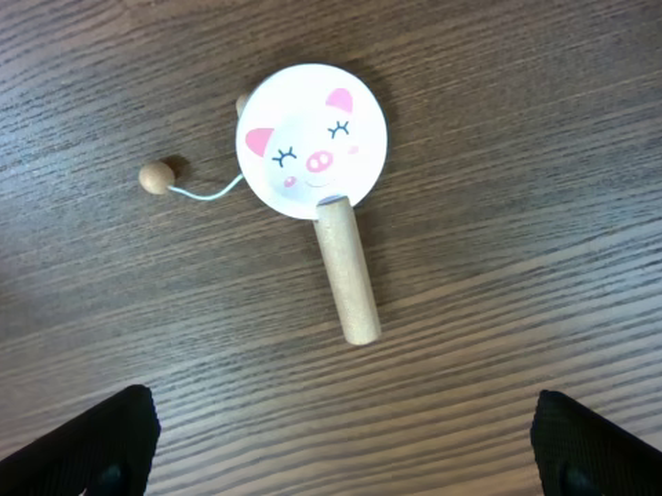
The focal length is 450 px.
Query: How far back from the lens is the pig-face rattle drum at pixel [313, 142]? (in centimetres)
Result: about 14.6 centimetres
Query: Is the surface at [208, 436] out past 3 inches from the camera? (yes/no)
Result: yes
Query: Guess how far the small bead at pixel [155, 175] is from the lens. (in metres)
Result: about 0.157 metres
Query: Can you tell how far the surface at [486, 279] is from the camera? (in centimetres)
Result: about 17.8 centimetres
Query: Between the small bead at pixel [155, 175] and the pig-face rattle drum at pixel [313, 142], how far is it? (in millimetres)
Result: about 58 millimetres
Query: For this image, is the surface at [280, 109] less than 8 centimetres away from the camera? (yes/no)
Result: no
